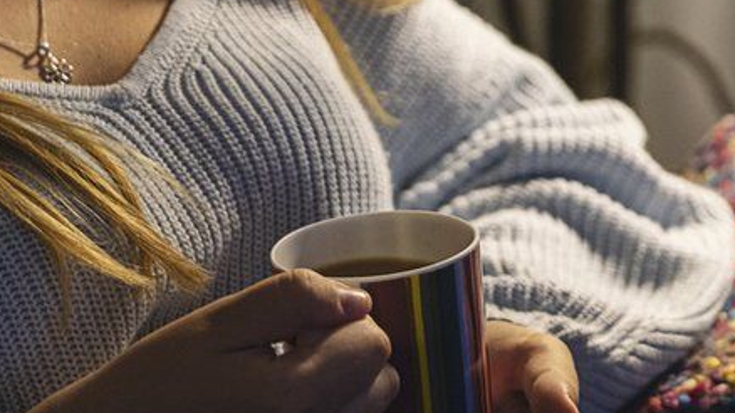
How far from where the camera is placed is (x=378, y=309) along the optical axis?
0.68 metres

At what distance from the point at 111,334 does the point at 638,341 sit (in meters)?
0.28

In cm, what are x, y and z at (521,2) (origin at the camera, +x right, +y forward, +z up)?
(16, 171, 22)

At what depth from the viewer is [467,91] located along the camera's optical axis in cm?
100

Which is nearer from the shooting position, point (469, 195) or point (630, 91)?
point (469, 195)

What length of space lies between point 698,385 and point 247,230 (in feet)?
0.84

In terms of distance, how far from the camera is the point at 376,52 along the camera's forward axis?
0.98 meters

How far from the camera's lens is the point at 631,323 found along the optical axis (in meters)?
0.88

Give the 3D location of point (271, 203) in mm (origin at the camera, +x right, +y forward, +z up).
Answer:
(-51, 853, 1)

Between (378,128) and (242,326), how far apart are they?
0.32 meters

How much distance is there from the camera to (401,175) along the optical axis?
100 cm

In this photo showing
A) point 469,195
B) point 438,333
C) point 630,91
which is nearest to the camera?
point 438,333

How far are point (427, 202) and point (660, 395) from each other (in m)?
0.20

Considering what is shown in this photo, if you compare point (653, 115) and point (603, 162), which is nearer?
point (603, 162)

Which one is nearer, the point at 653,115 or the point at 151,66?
the point at 151,66

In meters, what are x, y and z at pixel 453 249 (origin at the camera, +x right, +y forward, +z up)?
(0.04, 0.72, -0.02)

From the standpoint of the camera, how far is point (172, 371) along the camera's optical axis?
689 millimetres

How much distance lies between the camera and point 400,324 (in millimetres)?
686

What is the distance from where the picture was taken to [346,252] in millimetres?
738

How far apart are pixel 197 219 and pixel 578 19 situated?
3.02 feet

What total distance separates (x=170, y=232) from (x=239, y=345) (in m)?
0.15

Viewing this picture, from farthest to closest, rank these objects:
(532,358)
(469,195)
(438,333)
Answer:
1. (469,195)
2. (532,358)
3. (438,333)

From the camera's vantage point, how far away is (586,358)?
2.85 ft
